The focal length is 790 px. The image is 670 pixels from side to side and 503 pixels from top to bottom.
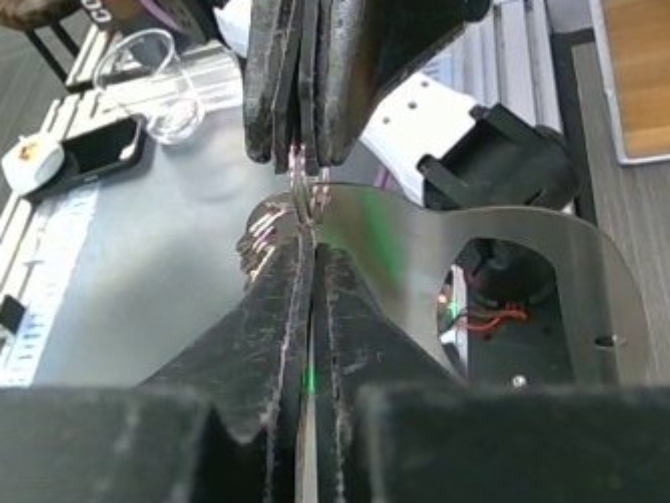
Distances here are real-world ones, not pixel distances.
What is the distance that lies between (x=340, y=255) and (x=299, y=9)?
0.045m

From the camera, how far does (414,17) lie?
0.179 meters

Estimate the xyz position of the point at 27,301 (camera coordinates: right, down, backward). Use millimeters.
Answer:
(-291, 46, -746)

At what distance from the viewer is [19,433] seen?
0.034 metres

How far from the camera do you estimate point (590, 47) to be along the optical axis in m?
0.671

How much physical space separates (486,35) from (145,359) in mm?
422

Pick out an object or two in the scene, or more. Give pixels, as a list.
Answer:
- thin silver keyring (305, 185)

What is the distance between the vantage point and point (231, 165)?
75.2cm

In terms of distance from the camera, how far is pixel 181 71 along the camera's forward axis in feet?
2.739

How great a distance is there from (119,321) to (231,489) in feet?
2.186

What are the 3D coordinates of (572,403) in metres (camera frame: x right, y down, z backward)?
(0.010, 0.007, -0.035)

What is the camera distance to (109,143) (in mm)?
831

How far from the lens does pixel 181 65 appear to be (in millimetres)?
848

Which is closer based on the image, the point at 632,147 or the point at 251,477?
the point at 251,477

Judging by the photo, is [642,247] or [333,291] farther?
[642,247]

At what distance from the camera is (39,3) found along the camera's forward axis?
146.3cm

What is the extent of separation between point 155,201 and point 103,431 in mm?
750

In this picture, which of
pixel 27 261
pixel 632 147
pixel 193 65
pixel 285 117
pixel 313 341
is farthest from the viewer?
pixel 193 65
